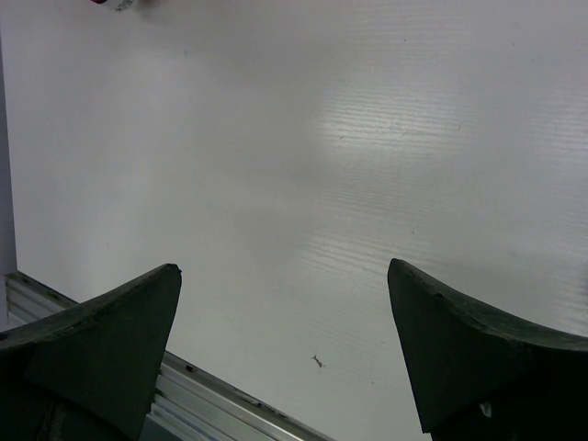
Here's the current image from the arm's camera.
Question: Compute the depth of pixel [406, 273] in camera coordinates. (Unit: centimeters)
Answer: 13cm.

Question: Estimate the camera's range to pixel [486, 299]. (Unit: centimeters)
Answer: It's about 25cm away.

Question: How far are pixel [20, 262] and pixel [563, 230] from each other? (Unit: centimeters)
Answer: My estimate is 73cm.

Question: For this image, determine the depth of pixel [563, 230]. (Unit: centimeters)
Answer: Roughly 22cm.

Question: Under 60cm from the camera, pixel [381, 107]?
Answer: Yes

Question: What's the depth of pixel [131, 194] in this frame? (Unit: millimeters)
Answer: Pixel [131, 194] sits about 425mm away.

